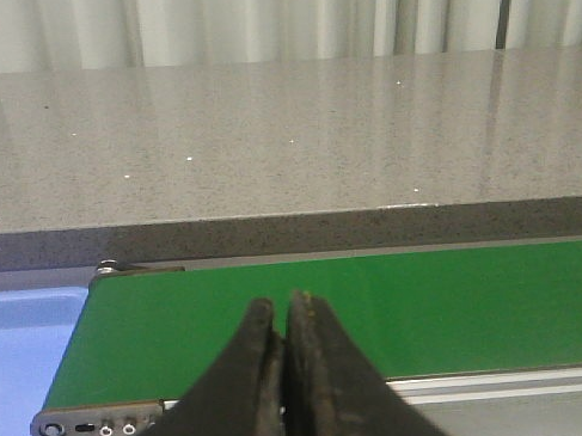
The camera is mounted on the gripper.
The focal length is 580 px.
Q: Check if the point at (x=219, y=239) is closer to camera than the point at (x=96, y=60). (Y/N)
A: Y
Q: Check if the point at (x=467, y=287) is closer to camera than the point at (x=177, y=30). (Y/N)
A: Y
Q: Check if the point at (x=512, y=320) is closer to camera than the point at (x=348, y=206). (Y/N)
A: Y
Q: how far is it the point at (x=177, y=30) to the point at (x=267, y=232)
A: ~68.9cm
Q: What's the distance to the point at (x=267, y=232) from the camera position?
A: ~54.6cm
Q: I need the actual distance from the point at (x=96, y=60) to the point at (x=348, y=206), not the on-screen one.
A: ~76.1cm
